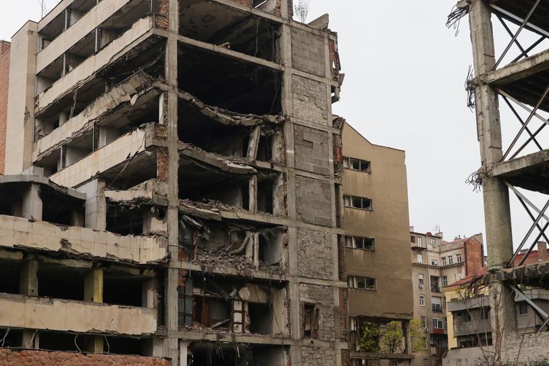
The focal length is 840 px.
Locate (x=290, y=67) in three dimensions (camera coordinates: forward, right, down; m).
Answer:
(51.93, 0.90, -6.98)

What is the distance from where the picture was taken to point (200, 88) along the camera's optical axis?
5464 centimetres

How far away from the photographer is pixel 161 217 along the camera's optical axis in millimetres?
44434

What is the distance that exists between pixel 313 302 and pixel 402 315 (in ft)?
42.2

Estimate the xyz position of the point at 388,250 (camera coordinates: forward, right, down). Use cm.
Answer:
(6035, 816, 486)

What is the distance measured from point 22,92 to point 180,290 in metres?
21.3

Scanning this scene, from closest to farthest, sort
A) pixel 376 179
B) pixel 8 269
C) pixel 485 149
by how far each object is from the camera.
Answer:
pixel 485 149
pixel 8 269
pixel 376 179

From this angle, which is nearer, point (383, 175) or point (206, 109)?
point (206, 109)

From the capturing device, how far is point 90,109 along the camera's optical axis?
50.3 meters

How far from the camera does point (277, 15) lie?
174ft

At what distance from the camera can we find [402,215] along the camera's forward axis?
61806 mm

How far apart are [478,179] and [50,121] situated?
32593 millimetres

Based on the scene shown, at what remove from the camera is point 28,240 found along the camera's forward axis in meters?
39.0

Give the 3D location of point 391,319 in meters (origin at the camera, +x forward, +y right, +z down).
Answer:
(58.81, 8.25, 9.60)

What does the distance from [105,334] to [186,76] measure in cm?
1921

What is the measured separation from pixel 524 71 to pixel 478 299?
47519 millimetres

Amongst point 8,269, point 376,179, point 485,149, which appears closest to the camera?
point 485,149

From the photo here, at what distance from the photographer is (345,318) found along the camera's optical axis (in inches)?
1971

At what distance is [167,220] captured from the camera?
146ft

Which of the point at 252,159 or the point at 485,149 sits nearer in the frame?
the point at 485,149

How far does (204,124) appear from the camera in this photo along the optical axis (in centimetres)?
5148

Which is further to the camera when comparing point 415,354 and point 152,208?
point 415,354

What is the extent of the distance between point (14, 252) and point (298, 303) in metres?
16.7
